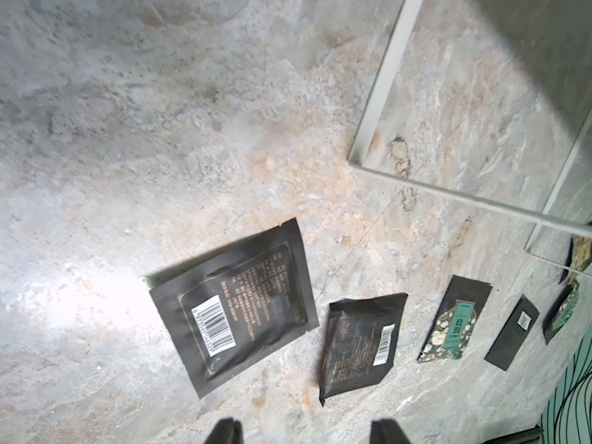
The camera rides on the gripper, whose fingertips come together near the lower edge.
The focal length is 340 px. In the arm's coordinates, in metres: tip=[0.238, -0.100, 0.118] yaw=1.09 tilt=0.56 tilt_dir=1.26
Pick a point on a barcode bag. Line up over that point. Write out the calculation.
Barcode bag: at (234, 308)
Going straight down, the gripper lands at: (200, 278)
Gap right in the picture ~ 0.017 m
Gap up in the picture ~ -0.024 m
Picture right, in the arm's axes = (cos(yaw), sin(yaw)) = (cos(1.09), sin(1.09)) = (0.462, 0.887)
Picture up, in the arm's axes = (-sin(yaw), cos(yaw)) = (-0.887, 0.462)
Move = gap right * picture right + gap up * picture up = 0.017 * (0.462, 0.887) + (-0.024) * (-0.887, 0.462) = (0.029, 0.004) m
Target = tip + move = (0.238, -0.100) + (0.029, 0.004) = (0.267, -0.096) m
Distance to move = sqrt(0.029**2 + 0.004**2) = 0.029 m
Lined up before the move (within 0.02 m)? 0.029 >= 0.02, so no
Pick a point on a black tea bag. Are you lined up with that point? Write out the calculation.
Black tea bag: at (467, 294)
Going straight down, the gripper lands at: (200, 278)
Gap right in the picture ~ 0.256 m
Gap up in the picture ~ -0.085 m
Picture right, in the arm's axes = (cos(yaw), sin(yaw)) = (cos(1.09), sin(1.09)) = (0.462, 0.887)
Picture up, in the arm's axes = (-sin(yaw), cos(yaw)) = (-0.887, 0.462)
Move = gap right * picture right + gap up * picture up = 0.256 * (0.462, 0.887) + (-0.085) * (-0.887, 0.462) = (0.194, 0.188) m
Target = tip + move = (0.238, -0.100) + (0.194, 0.188) = (0.432, 0.088) m
Distance to move = sqrt(0.194**2 + 0.188**2) = 0.270 m
Lined up (within 0.02 m)? 0.270 >= 0.02, so no
